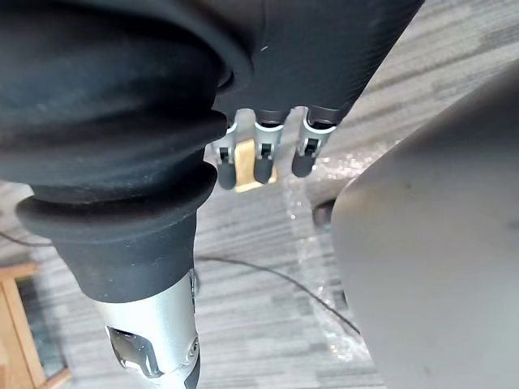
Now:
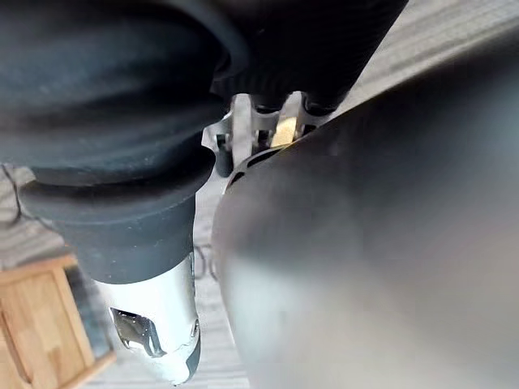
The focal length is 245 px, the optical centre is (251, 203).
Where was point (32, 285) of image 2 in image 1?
out of view
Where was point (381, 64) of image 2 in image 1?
hidden
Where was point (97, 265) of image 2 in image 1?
on the gripper
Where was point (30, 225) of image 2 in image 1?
out of view
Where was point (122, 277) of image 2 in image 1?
on the gripper
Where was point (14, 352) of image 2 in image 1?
out of view
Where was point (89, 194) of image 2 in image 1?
on the gripper
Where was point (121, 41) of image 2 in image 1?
on the gripper
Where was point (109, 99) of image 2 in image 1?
on the gripper
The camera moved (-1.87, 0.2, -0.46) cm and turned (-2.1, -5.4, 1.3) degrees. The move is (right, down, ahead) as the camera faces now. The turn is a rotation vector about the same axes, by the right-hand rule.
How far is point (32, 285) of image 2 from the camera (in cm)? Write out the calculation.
Same point in image 1: out of view, so can't triangulate
Depth ≈ 69.9 cm
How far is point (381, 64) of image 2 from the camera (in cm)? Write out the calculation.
Same point in image 1: hidden, so can't triangulate
Depth ≈ 56.9 cm
